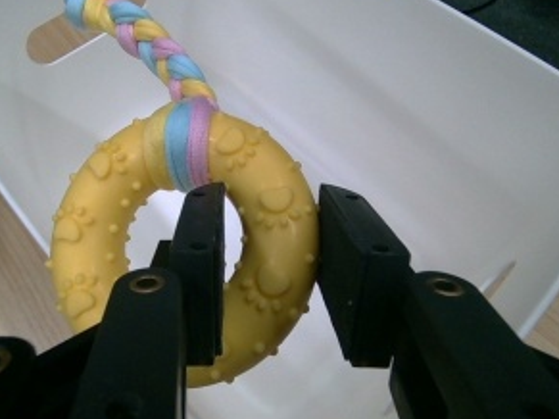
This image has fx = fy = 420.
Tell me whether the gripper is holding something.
Yes, the gripper is holding something.
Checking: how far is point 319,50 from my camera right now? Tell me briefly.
Point 319,50 is at a depth of 248 mm.
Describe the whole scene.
Two black gripper fingers are closed around one side of a yellow ring decorated with raised paw prints and small bumps. A braided rope in blue, pink and yellow is looped around the top of the ring. Behind it is a white plastic bin on a light wood-look surface.
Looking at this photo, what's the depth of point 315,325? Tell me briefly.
The estimated depth of point 315,325 from the camera is 262 mm.
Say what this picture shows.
A black gripper holds a yellow ring toy with a braided pastel rope over a white bin.
